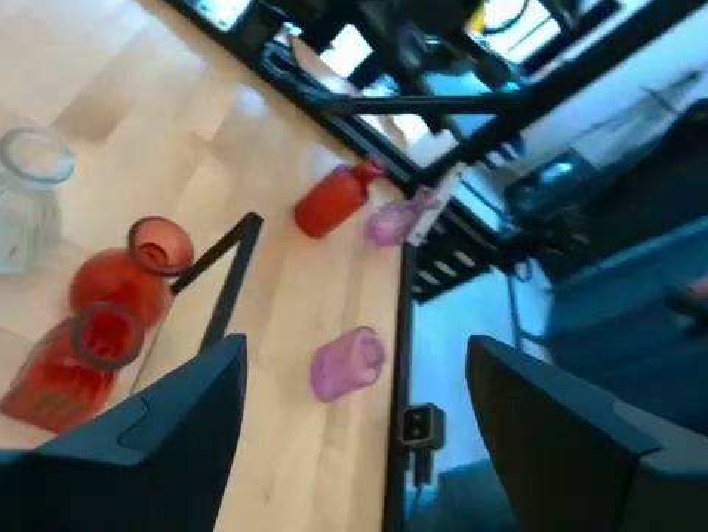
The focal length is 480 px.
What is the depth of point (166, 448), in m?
0.061
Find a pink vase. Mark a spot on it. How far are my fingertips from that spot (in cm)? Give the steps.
Where the fingertips would meet: pixel (355, 354), depth ~ 11.0 cm
Pink vase: pixel (351, 356), depth ~ 48.2 cm
Ahead = object depth - fingertip depth = 48.2 - 11.0 = 37.2 cm
Right of the fingertips ~ 3.1 cm
Down from the fingertips ~ 6.7 cm
Distance = sqrt(ahead**2 + right**2 + down**2) = sqrt(37.2**2 + 3.1**2 + 6.7**2) = 37.9 cm
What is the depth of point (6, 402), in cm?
28.6
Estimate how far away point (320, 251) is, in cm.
62.4
